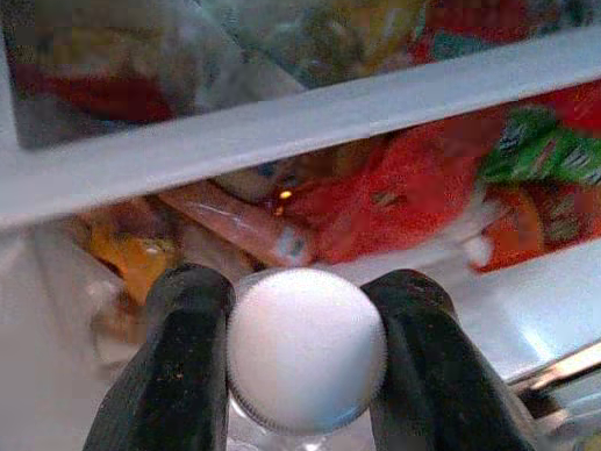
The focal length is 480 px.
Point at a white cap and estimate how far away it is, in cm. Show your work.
Position in the image: (306, 333)
Edge pixels: (306, 269), (306, 434)
Size in pixels = 434 - 269 = 165 px
Actual size ≈ 2.9 cm
Depth = focal length × actual size / size in pixels = 480 × 2.9 / 165 = 8.4 cm
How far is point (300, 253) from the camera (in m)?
0.41
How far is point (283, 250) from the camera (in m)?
0.40
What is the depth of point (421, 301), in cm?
8.5
